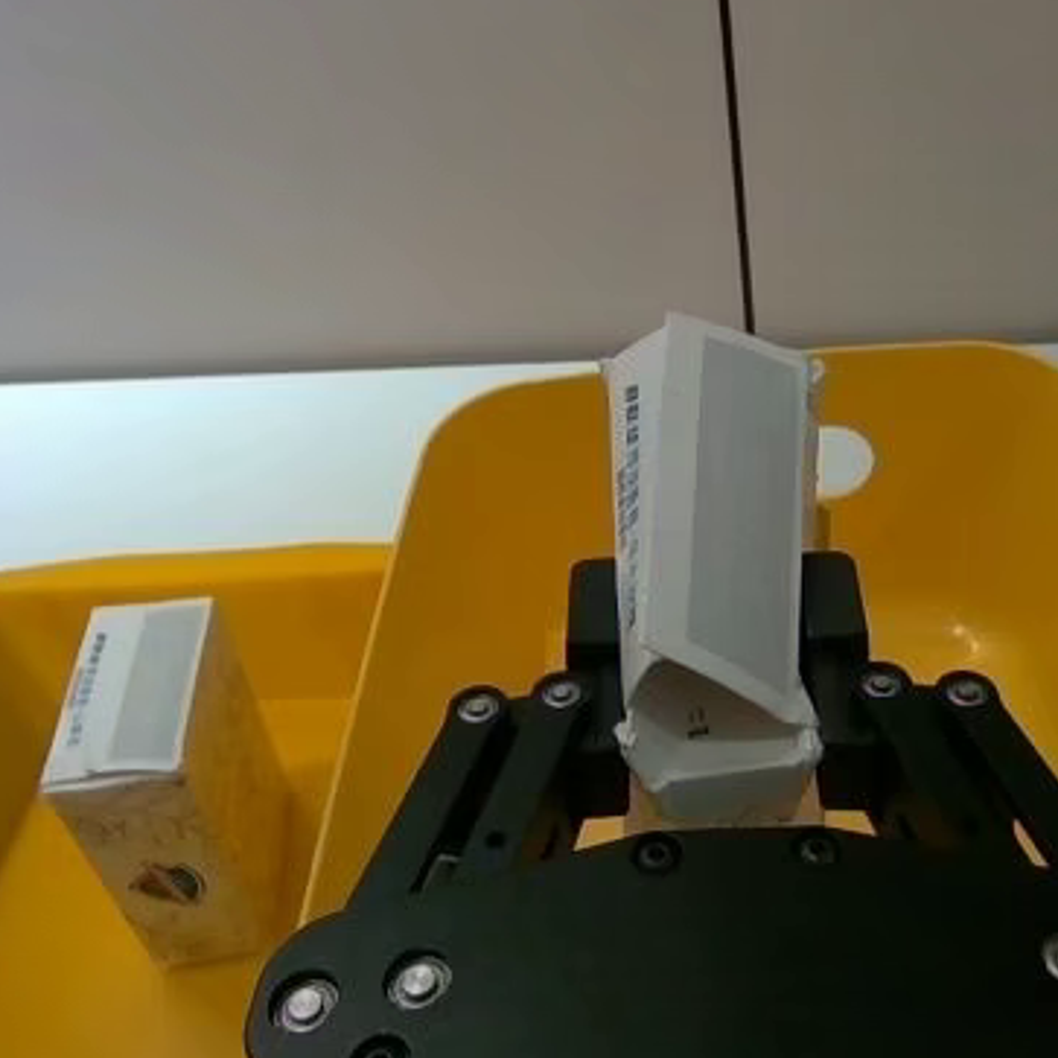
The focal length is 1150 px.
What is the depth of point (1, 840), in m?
0.393
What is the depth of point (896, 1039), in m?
0.099
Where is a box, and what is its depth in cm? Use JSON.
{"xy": [167, 785], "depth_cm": 29.2}
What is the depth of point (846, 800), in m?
0.154
